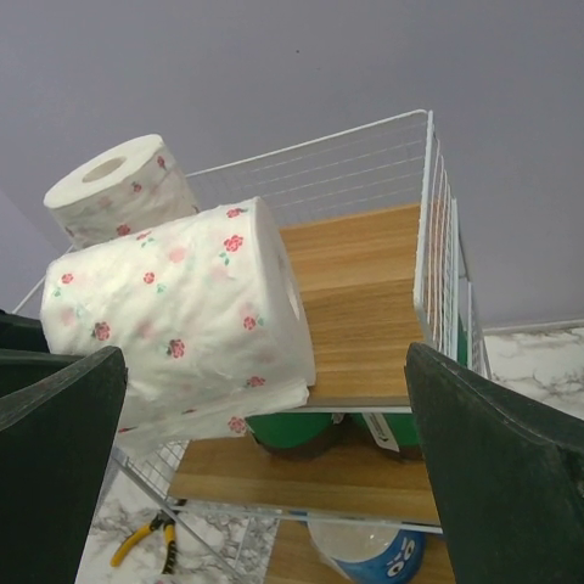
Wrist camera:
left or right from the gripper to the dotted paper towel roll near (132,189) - left
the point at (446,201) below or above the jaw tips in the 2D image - above
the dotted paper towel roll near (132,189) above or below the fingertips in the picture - above
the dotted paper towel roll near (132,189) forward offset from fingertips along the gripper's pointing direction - 19.7 centimetres
